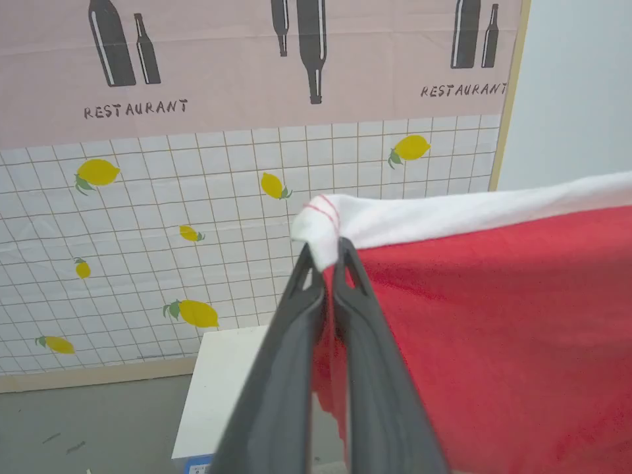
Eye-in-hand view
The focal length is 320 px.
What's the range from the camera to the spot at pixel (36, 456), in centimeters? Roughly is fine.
Somewhere near 67 cm.
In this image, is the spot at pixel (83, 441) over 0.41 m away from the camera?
yes
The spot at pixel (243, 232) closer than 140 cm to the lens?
yes
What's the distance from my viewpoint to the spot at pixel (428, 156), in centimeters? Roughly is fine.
It's 63 cm away.
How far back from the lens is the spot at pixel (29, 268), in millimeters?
It's roughly 630 mm from the lens.
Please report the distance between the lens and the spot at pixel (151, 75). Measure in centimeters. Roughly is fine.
Depth: 50 cm.
